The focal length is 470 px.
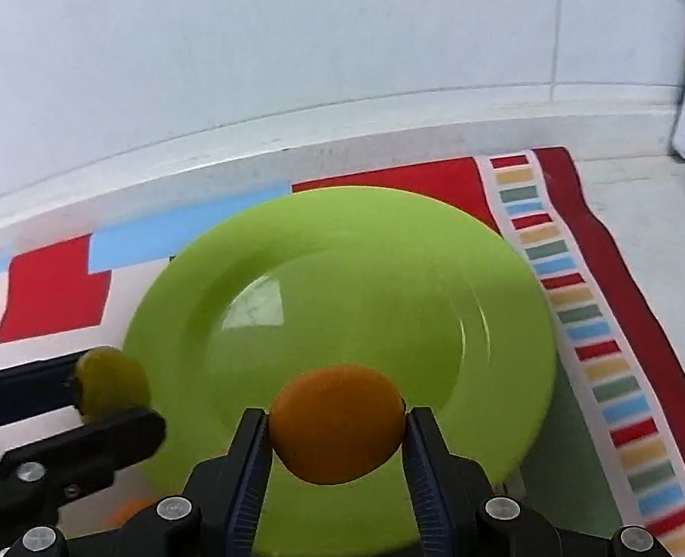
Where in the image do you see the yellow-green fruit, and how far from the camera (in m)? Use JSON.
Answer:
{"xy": [111, 378], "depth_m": 0.132}

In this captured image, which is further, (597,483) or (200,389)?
(200,389)

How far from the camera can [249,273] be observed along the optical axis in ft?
0.894

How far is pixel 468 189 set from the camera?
11.67 inches

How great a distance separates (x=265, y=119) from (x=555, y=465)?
0.888ft

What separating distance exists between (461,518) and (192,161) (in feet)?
0.959

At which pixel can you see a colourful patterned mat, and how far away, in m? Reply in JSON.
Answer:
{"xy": [615, 321], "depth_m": 0.226}

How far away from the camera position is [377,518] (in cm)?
16.2

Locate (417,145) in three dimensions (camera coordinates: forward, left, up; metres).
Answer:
(0.311, -0.052, 0.092)

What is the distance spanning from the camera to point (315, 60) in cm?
27.5

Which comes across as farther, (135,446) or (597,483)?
(597,483)

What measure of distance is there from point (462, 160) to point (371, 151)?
63 mm

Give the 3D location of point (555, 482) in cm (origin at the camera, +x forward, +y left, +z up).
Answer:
(17.5, -9.4, -8.8)

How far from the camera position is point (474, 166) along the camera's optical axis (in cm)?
30.1

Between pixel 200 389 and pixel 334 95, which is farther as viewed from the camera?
pixel 334 95

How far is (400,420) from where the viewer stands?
111 millimetres

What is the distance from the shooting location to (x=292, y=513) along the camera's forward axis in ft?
0.552

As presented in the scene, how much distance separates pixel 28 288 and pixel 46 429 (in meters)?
0.132

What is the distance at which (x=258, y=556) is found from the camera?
6.65 inches
